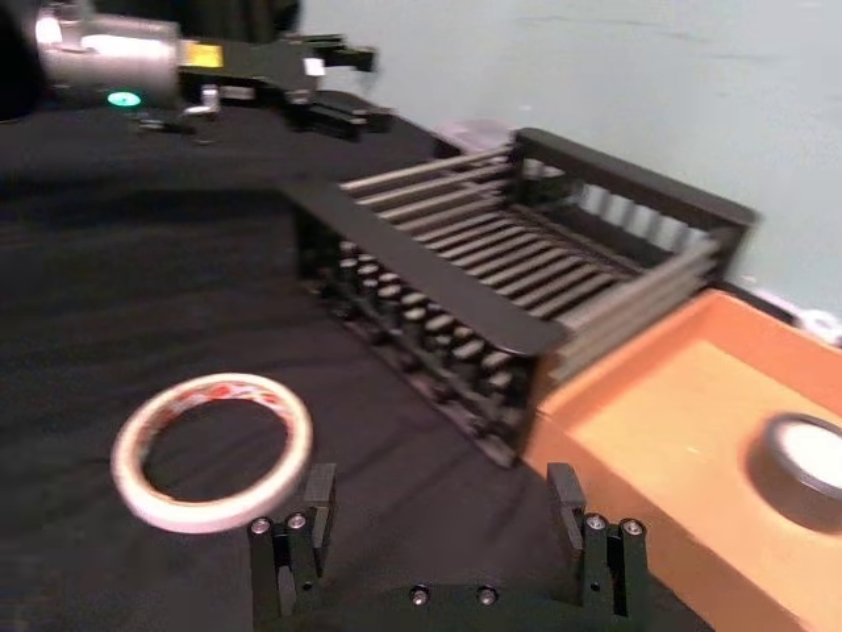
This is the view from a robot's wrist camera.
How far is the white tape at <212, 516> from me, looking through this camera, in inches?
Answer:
9.0
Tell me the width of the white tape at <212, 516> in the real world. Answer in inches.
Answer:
3.7
